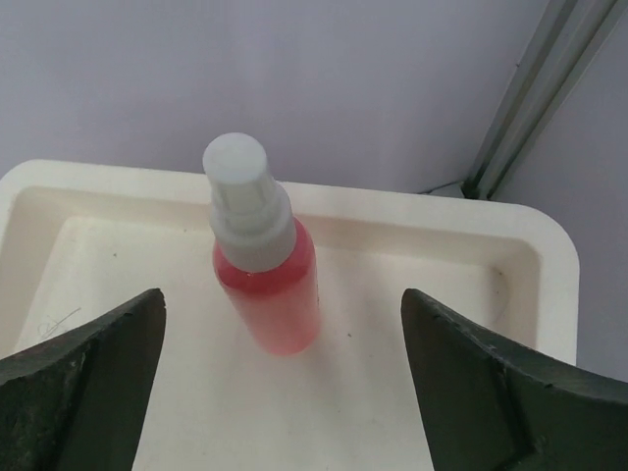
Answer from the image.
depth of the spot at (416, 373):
0.132 m
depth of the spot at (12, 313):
0.211 m
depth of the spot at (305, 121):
0.325 m
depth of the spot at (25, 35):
0.198 m
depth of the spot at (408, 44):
0.283 m
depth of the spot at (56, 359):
0.080 m
